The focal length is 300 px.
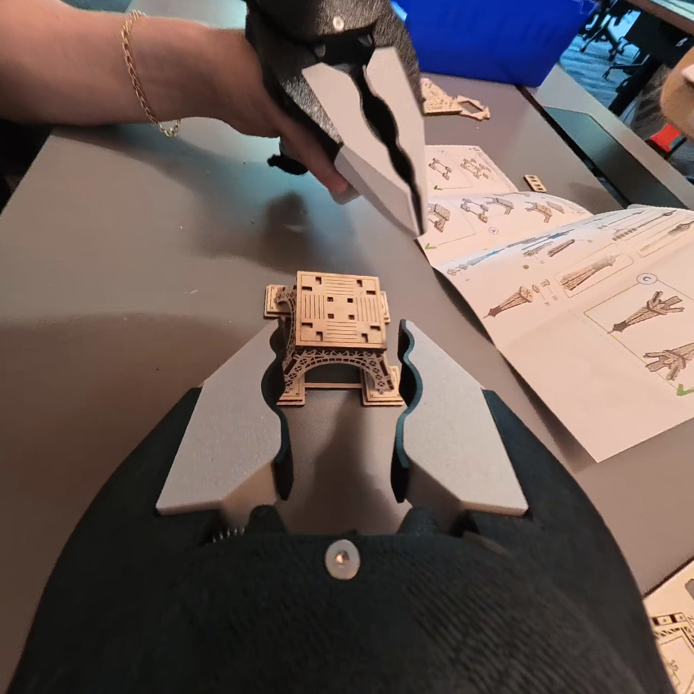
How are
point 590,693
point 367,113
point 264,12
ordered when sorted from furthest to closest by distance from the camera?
point 367,113 → point 264,12 → point 590,693

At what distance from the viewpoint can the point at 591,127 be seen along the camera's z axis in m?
0.483

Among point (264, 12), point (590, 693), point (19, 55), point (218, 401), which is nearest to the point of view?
point (590, 693)

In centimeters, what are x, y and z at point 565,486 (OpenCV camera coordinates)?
(4.7, 3.0, 6.6)

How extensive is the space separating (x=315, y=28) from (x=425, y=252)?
15.3 centimetres

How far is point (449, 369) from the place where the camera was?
99 millimetres

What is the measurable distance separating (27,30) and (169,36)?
96 millimetres

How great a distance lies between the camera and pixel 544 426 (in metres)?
0.193

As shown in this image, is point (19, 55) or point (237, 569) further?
point (19, 55)

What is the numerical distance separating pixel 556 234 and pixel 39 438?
1.141 ft

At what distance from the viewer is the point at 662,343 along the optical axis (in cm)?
18.4

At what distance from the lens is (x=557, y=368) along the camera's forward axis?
19.9 centimetres

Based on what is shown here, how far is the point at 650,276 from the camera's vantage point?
204 millimetres

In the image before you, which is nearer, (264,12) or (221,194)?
(264,12)

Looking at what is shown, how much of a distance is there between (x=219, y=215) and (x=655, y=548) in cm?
34.7

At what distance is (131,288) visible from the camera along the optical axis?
0.611ft

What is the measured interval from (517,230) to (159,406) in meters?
0.301

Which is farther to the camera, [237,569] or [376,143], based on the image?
[376,143]

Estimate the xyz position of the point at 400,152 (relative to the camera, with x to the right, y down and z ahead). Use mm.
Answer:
(30, -111, 173)

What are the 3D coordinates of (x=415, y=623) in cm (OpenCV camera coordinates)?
(1.0, 3.9, 4.3)

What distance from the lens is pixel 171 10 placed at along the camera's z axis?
411mm

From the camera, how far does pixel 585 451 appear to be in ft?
0.623

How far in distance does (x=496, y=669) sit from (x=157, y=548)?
55mm
